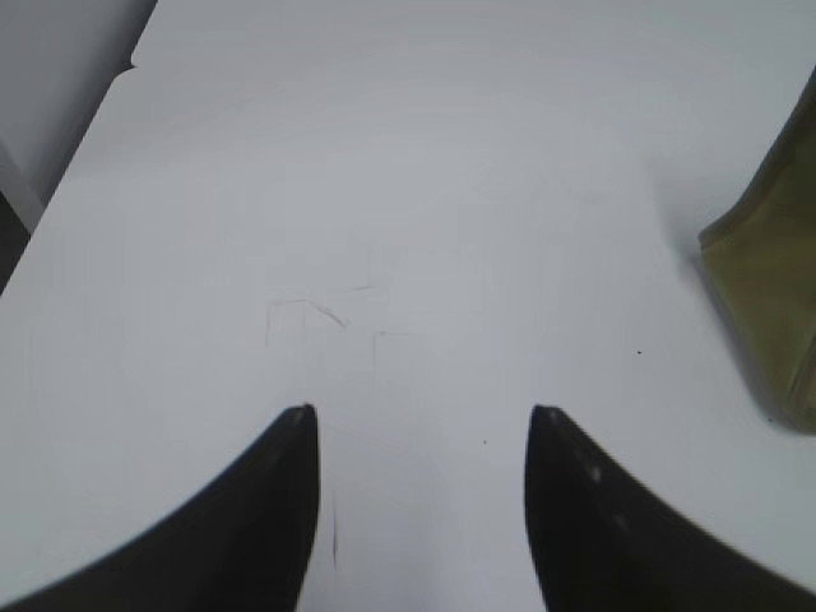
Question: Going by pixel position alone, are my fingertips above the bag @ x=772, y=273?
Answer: no

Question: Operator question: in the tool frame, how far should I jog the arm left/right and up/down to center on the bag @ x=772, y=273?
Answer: right 211 mm / down 52 mm

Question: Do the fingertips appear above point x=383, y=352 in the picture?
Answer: no

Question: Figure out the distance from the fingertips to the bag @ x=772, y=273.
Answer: 335 mm

